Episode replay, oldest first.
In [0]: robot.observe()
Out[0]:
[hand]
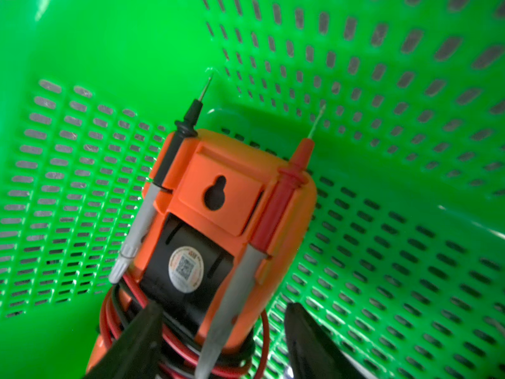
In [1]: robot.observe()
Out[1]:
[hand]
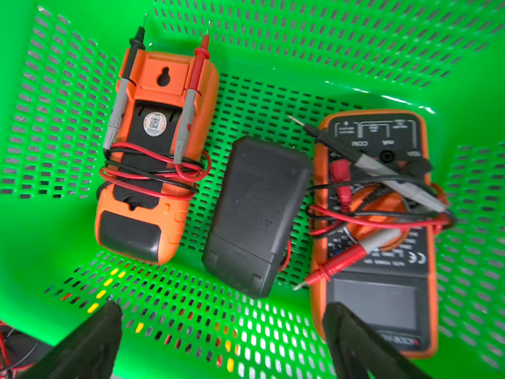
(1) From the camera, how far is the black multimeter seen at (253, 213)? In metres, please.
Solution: 0.169 meters.
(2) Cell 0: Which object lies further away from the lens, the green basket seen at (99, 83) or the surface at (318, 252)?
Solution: It would be the surface at (318, 252).
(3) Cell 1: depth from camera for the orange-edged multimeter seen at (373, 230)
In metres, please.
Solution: About 0.164 meters.
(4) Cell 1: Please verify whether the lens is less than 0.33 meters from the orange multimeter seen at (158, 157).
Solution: yes
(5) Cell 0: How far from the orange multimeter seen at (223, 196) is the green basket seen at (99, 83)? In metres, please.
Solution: My estimate is 0.078 meters.
